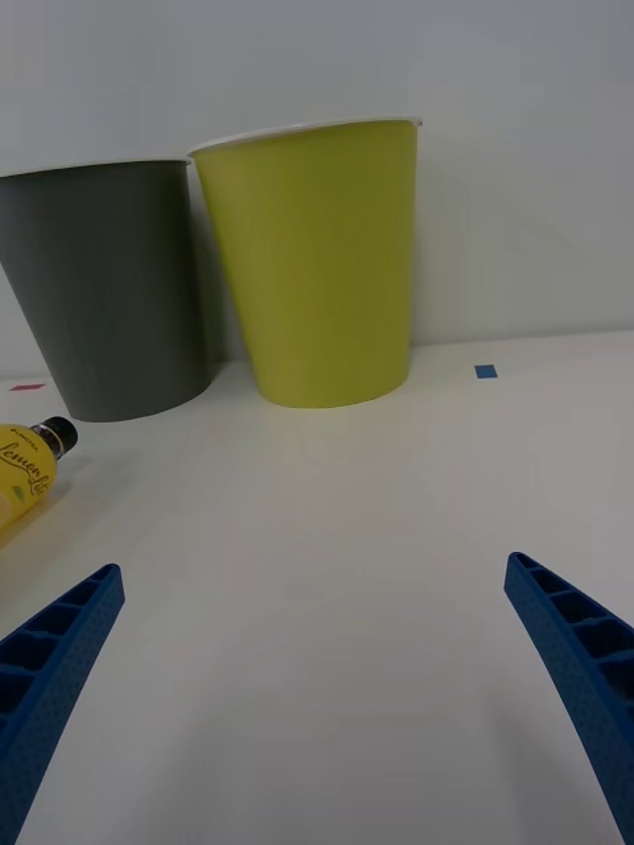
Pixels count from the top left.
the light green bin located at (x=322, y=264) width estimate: 173mm
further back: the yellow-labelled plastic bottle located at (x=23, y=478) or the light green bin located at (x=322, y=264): the light green bin
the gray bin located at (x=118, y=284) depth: 465mm
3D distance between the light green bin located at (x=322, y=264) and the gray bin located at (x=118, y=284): 188mm
